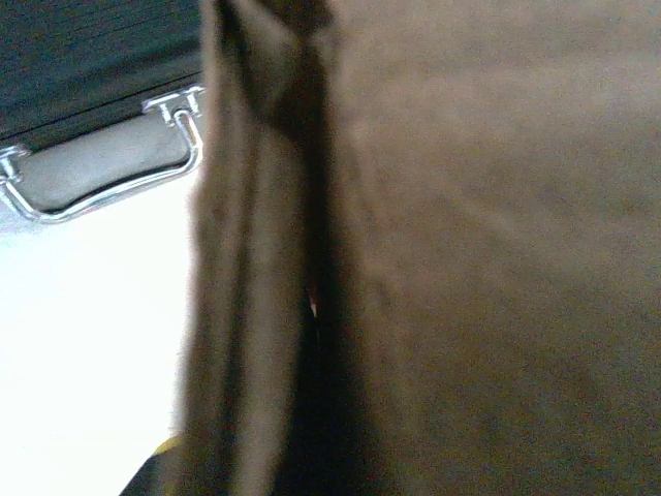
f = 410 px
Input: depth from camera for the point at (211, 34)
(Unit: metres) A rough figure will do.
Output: 0.19
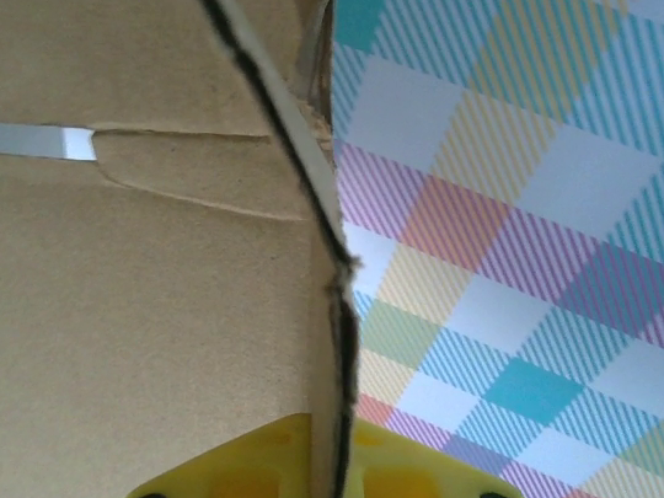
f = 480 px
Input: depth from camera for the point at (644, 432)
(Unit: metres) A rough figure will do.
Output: 0.56
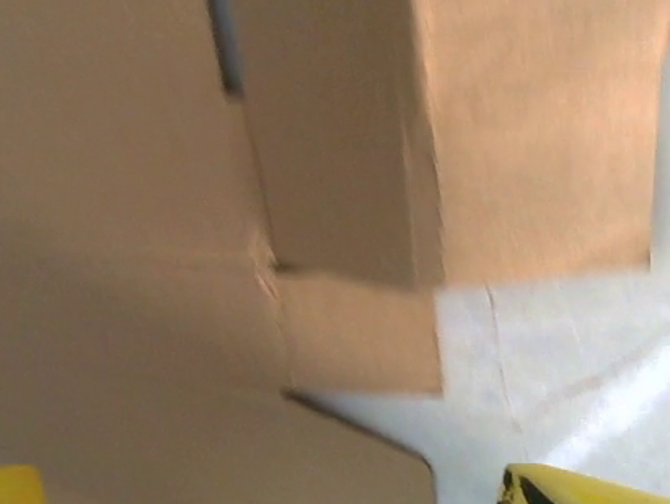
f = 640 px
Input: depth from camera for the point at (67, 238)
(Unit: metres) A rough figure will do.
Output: 0.23
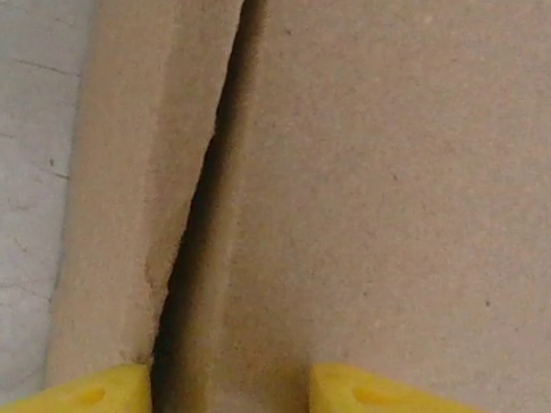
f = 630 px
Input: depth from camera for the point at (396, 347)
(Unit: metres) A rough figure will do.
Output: 0.10
